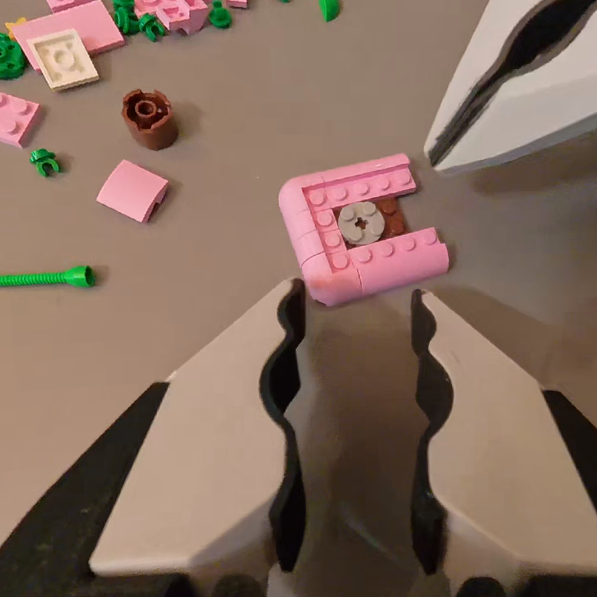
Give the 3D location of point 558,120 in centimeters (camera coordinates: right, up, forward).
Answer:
(6.4, 4.4, 11.1)

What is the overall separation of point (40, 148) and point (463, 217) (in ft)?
0.472

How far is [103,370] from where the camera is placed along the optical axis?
0.499ft

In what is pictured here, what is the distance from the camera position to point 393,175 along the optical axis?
0.171 metres

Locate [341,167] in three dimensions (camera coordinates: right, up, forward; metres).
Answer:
(0.016, 0.046, 0.168)

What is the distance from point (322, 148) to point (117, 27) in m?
0.086

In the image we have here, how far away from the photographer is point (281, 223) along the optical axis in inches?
6.68

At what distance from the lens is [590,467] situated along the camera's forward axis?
69 millimetres

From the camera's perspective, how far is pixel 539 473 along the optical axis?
6.9 centimetres

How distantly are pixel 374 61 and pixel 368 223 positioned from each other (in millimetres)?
77

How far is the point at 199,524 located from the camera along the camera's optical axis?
68 mm

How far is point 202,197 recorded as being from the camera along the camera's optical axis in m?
0.173

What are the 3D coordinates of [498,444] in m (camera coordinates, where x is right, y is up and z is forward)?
(0.035, -0.025, 0.075)

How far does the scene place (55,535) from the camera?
0.229 feet

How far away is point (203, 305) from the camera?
0.159 meters
